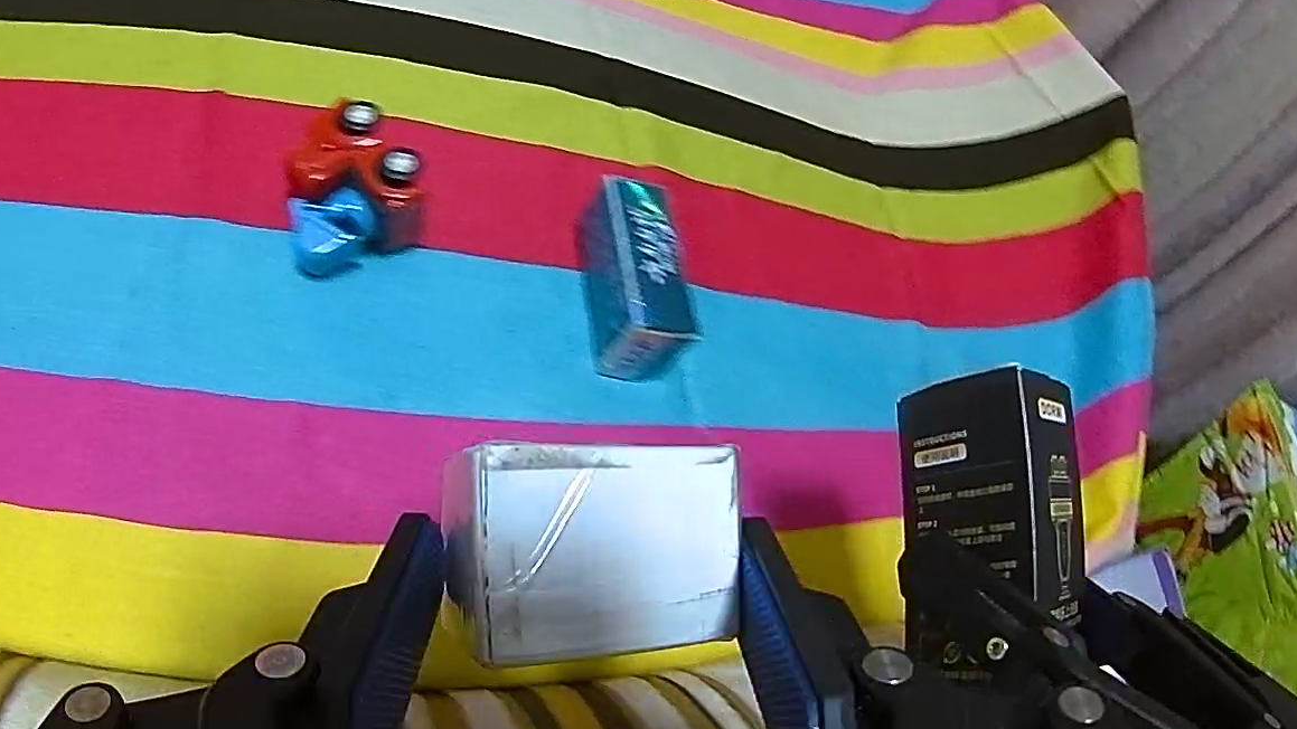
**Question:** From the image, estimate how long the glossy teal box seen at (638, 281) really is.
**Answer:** 7.6 centimetres

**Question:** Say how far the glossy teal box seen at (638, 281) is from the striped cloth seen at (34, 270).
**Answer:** 20.7 centimetres

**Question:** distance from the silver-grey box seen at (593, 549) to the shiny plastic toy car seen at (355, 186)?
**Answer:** 15.8 centimetres

